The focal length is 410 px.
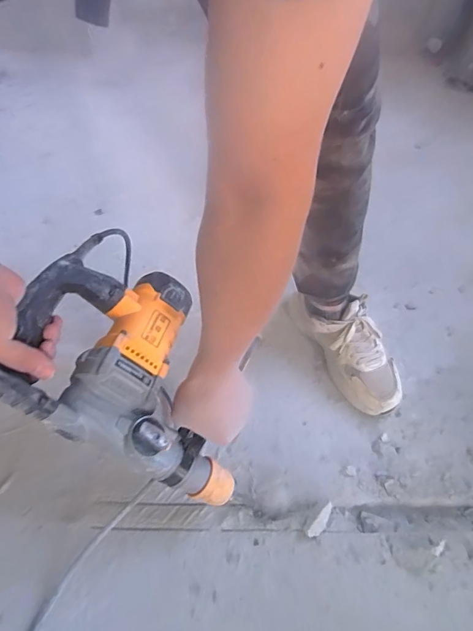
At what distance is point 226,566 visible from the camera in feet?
1.76

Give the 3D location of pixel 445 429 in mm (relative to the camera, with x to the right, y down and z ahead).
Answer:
(352, 193, 690)

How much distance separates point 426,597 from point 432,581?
21 mm

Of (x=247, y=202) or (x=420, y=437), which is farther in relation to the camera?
(x=420, y=437)

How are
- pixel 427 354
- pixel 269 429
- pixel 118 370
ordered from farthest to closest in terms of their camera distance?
1. pixel 427 354
2. pixel 269 429
3. pixel 118 370

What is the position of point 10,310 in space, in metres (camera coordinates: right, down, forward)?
(-0.227, -0.005, 0.411)

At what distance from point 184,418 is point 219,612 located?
0.25 meters

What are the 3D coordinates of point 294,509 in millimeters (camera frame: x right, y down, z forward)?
(84, 280, 590)

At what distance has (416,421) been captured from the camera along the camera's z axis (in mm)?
701

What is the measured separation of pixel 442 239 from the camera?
1089mm

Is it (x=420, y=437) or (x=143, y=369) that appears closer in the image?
(x=143, y=369)

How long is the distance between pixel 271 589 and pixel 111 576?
20.4 cm

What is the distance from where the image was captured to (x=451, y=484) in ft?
2.04

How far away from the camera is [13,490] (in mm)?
565

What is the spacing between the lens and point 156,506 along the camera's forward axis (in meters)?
0.58

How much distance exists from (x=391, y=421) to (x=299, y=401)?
0.508 ft

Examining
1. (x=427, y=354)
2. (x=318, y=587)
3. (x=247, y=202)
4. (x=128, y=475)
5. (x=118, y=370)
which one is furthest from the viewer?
(x=427, y=354)

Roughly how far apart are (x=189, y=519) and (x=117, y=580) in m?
0.11

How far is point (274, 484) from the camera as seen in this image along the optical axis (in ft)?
1.99

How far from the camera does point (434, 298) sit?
90.7 centimetres

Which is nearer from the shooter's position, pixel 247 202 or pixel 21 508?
pixel 247 202

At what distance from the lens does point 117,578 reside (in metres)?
0.52

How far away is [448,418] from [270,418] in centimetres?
31.0
